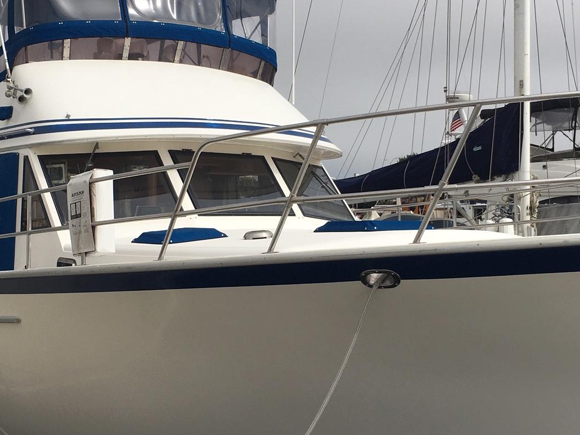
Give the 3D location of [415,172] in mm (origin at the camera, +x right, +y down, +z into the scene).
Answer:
(1449, -526, 9698)

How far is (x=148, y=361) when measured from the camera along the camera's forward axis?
16.5ft

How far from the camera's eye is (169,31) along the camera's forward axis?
7108 millimetres

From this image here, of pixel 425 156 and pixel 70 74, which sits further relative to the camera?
pixel 425 156

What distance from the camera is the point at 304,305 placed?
4.41 m

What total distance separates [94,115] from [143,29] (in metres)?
1.13

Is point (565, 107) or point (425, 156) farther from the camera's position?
point (565, 107)

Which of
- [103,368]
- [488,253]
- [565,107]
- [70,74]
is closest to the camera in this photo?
[488,253]

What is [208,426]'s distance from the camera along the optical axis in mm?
4962

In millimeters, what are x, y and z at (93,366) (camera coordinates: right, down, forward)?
(-1274, 964, 5313)

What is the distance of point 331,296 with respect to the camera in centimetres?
433

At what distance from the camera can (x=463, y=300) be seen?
13.6ft

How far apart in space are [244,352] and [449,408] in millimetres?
1149

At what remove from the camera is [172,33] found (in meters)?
7.12

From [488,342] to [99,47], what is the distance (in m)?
4.30

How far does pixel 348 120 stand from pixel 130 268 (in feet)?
5.19

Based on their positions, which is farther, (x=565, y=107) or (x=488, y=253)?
(x=565, y=107)

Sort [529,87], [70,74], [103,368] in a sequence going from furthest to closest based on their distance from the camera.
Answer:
[529,87] → [70,74] → [103,368]

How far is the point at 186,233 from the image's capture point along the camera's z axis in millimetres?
5456

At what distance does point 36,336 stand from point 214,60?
3.07 metres

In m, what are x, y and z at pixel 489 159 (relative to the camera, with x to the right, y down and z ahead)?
(2.02, -0.59, 8.49)

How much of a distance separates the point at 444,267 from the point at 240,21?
14.6 feet

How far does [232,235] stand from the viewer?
5719 mm
